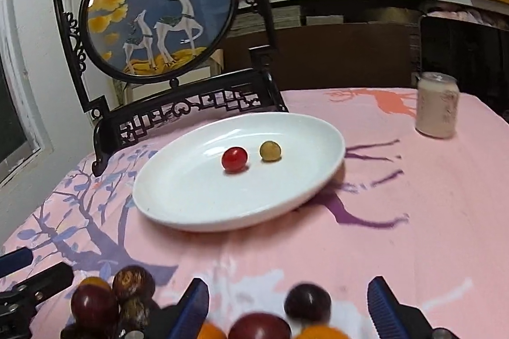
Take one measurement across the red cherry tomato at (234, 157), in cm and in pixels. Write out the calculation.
Physical size ≈ 3.3 cm
Edges: (234, 146), (234, 173)
Apparent size = 173 − 146 = 27 px
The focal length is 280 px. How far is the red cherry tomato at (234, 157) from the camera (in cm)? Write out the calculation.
Depth = focal length × physical size ÷ apparent size = 280 × 3.3 ÷ 27 = 34.2 cm
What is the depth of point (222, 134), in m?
0.402
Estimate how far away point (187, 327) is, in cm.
8.7
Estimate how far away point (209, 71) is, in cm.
110.8
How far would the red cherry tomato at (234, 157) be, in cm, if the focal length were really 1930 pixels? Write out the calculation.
Depth = focal length × physical size ÷ apparent size = 1930 × 3.3 ÷ 27 = 235.9 cm
